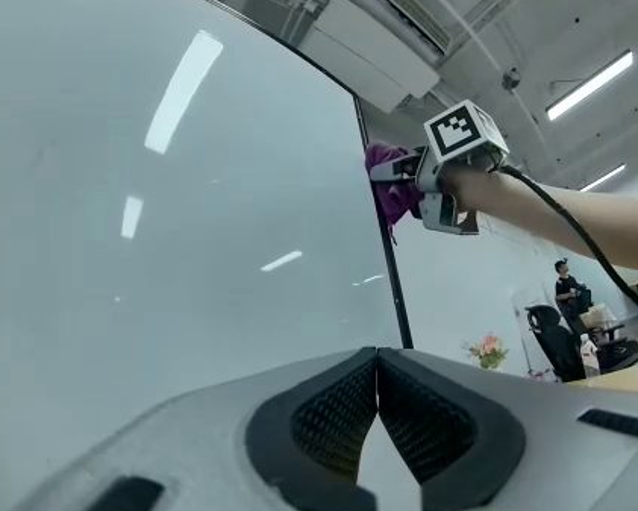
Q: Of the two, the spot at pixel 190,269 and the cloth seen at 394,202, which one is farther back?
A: cloth seen at 394,202
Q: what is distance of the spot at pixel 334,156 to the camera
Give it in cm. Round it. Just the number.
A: 32
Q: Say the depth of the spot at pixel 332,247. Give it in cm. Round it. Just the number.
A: 26
